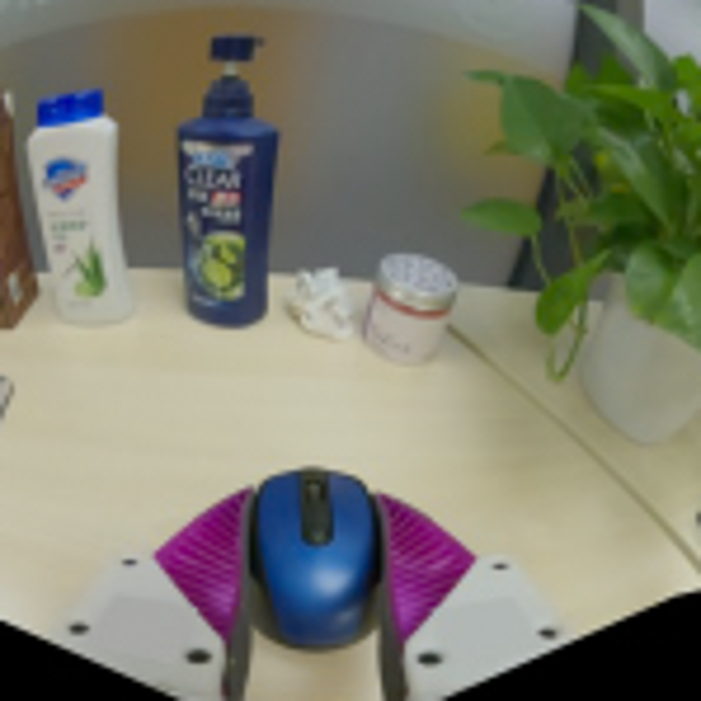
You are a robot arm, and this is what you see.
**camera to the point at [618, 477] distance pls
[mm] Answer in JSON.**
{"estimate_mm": 282}

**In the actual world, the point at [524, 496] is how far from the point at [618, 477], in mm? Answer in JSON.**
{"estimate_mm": 109}

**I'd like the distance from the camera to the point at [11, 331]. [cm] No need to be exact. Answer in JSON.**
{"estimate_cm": 29}

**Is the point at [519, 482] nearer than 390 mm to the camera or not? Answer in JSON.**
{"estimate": true}

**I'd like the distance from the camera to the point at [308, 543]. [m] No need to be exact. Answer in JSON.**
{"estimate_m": 0.11}

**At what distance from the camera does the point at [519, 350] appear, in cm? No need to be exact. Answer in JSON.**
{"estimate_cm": 40}

